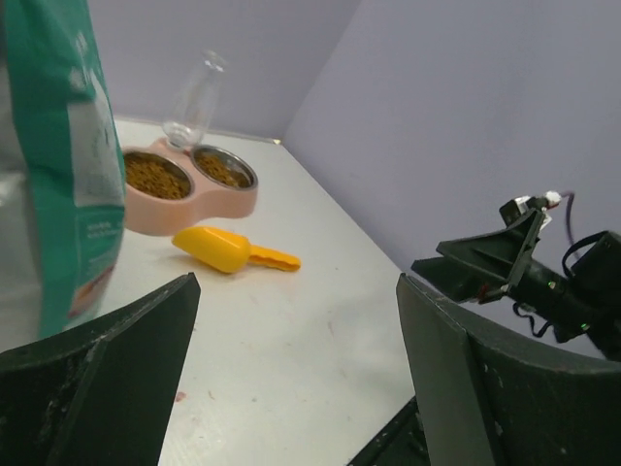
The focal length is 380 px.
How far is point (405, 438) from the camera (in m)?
0.520
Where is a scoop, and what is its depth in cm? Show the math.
Location: (227, 251)
Edge pixels: (230, 273), (241, 236)
Size in the image = √((241 - 230)² + (273 - 236)²) = 39 px
True size ≈ 5.7 cm
Depth = focal length × true size / size in the image = 380 × 5.7 / 39 = 55.5 cm
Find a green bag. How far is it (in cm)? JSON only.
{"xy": [61, 157], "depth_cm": 18.0}
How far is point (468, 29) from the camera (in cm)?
79.9
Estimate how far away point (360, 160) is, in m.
0.987
